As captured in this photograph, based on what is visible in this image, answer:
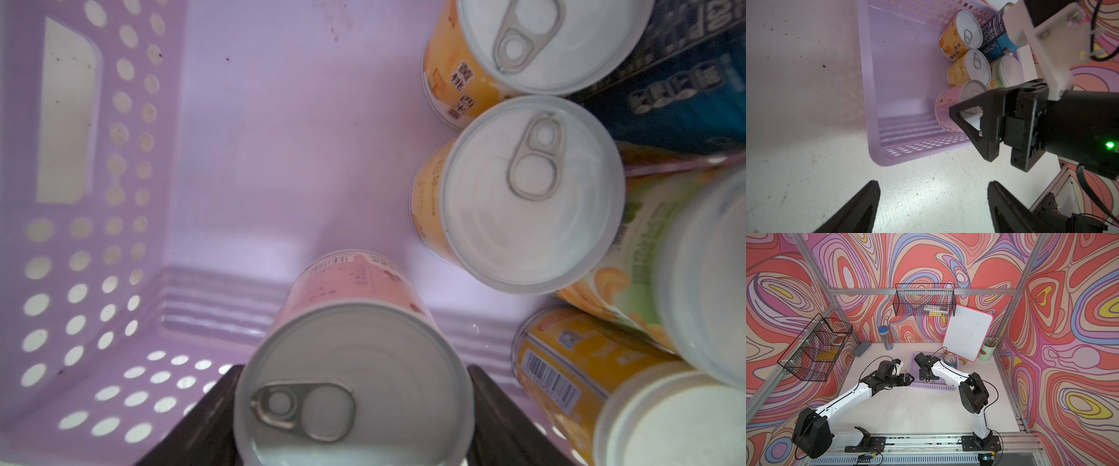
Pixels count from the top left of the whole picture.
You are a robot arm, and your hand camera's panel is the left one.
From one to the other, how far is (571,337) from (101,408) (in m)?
0.239

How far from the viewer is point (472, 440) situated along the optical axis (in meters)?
0.079

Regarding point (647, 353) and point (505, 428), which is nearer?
point (505, 428)

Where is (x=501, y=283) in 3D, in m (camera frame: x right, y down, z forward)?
(0.062, 0.021, 0.114)

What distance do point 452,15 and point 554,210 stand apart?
0.086 metres

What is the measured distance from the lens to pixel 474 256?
112 millimetres

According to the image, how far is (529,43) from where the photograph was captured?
104 mm

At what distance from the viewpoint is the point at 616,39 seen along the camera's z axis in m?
0.102

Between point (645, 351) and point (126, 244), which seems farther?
point (126, 244)

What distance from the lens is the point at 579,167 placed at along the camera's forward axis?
10.7 centimetres

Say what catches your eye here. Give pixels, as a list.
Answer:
- pink-labelled can (343, 290)

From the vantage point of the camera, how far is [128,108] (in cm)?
13.8

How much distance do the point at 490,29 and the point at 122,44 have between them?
17.2cm

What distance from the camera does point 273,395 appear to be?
0.255 feet

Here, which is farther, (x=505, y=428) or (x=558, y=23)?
(x=558, y=23)

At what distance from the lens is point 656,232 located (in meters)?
0.093

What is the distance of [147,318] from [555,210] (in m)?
0.236

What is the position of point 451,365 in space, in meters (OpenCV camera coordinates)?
(0.029, 0.039, 0.082)
